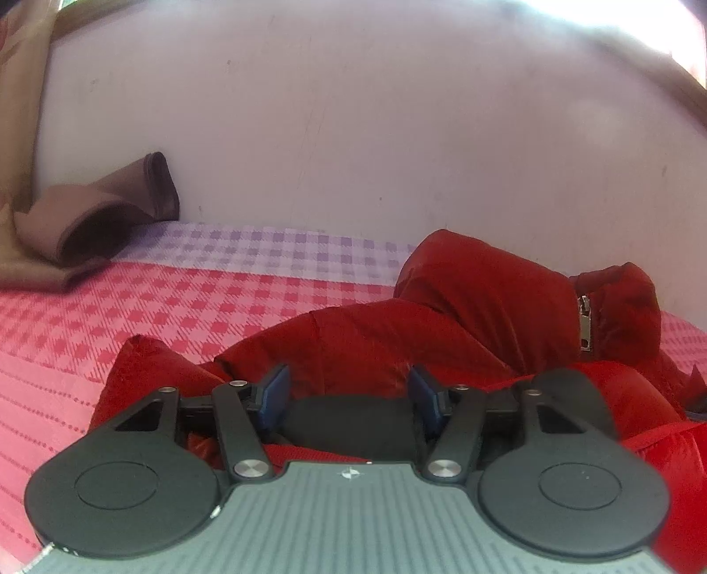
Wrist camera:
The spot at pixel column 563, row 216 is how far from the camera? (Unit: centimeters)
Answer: approximately 33.0 cm
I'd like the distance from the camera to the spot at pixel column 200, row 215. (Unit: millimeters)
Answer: approximately 360 mm
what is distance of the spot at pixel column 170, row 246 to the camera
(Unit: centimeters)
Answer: approximately 33.0 cm
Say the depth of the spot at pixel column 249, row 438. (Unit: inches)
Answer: approximately 2.8 in
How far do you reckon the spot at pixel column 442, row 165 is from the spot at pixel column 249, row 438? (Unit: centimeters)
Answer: approximately 32.5 cm
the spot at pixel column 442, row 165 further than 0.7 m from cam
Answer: no
